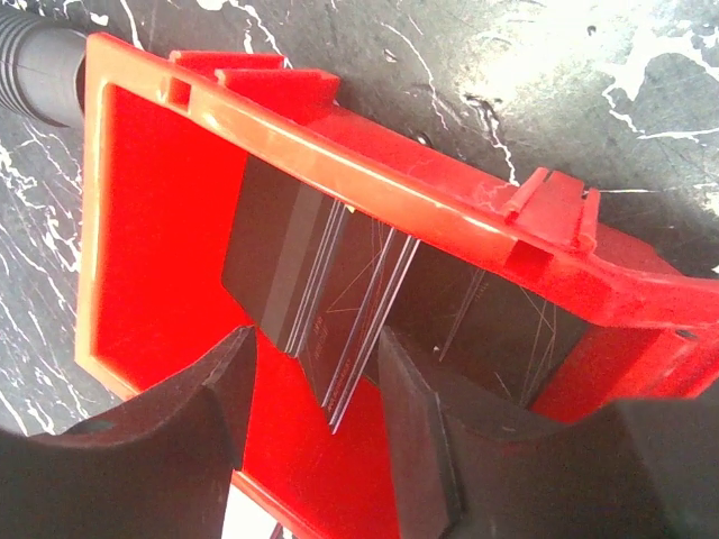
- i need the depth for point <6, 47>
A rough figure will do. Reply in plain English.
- In camera coordinates, point <6, 47> has a depth of 19 cm.
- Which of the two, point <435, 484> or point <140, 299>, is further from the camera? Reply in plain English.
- In terms of distance to the camera, between point <435, 484> and point <140, 299> the larger belongs to point <140, 299>.
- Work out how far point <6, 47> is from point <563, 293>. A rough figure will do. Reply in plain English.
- The direct distance between point <6, 47> and point <563, 293> works out to 23 cm.
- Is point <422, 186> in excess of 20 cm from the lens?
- no
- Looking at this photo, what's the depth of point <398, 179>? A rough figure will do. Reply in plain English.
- Point <398, 179> is at a depth of 10 cm.
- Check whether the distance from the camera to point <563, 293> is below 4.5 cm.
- no
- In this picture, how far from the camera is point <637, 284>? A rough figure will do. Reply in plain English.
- The photo places point <637, 284> at a depth of 9 cm.
